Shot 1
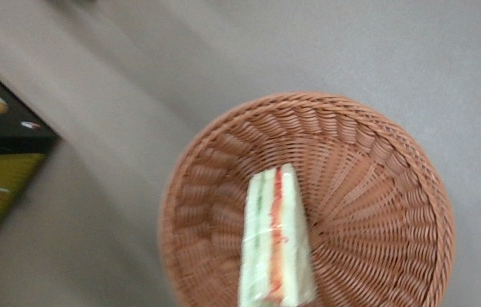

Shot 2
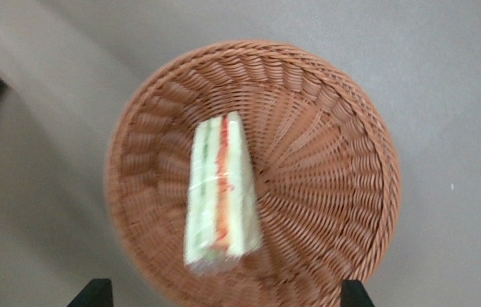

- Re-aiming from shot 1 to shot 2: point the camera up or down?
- down
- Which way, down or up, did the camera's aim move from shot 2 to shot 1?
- up
